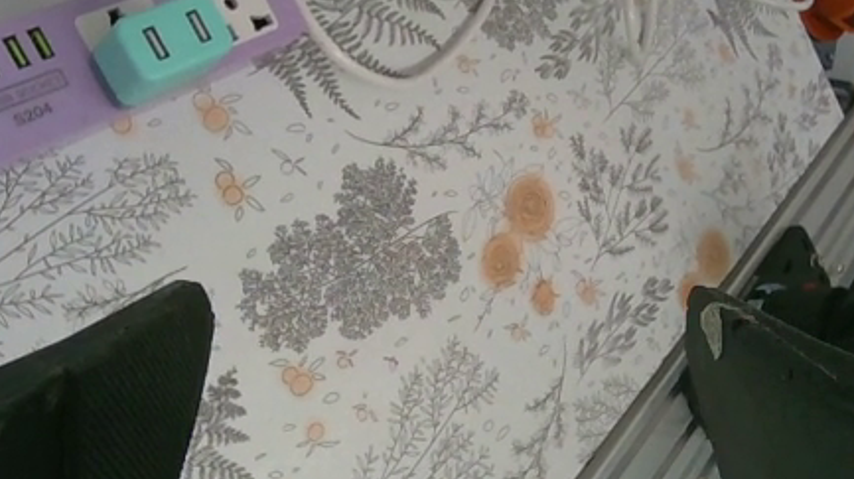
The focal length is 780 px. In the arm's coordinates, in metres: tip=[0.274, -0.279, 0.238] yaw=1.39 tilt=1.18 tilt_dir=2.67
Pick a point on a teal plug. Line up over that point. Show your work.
Teal plug: at (166, 44)
Going straight down, the gripper lands at: (149, 338)
Error right in the image: about -0.022 m, ignoring height (the point only appears right of the landing spot because of the viewpoint)
Error up in the image: about 0.102 m
Image right, in the arm's axes = (cos(yaw), sin(yaw)) = (cos(1.39), sin(1.39)) = (0.180, 0.984)
Image up, in the arm's axes = (-sin(yaw), cos(yaw)) = (-0.984, 0.180)
Move = error right * image right + error up * image up = -0.022 * (0.180, 0.984) + 0.102 * (-0.984, 0.180) = (-0.104, -0.003) m
Goal = tip + move = (0.274, -0.279) + (-0.104, -0.003) = (0.170, -0.282) m
Length of the move = sqrt((-0.104)^2 + (-0.003)^2) = 0.104 m
Already lined up (within 0.02 m)? 0.104 >= 0.02, so no
